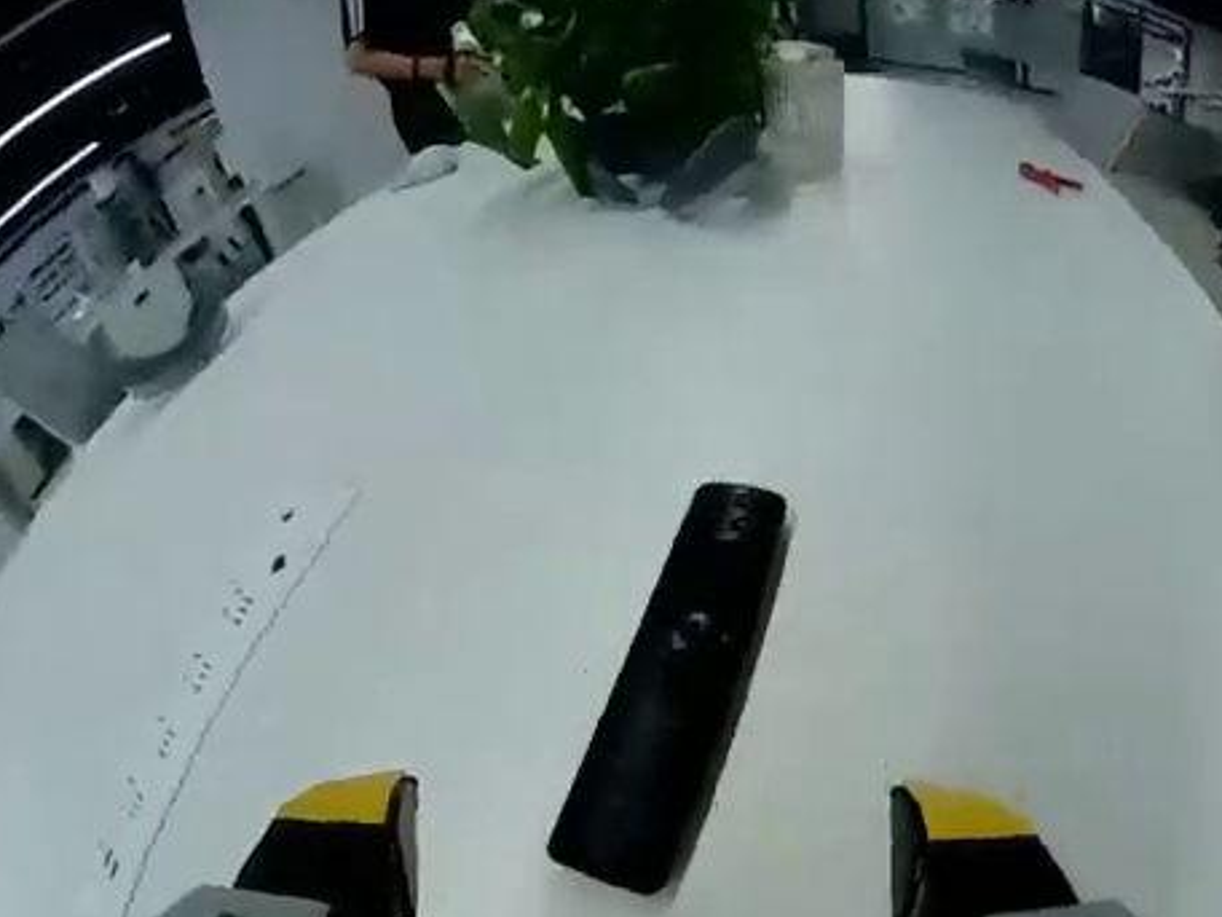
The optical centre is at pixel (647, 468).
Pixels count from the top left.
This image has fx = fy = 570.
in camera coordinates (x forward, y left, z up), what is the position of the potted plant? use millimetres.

[383, 25, 403]

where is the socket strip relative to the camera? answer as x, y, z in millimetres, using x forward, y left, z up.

[211, 237, -98]

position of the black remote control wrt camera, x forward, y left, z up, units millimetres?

[168, -4, -72]

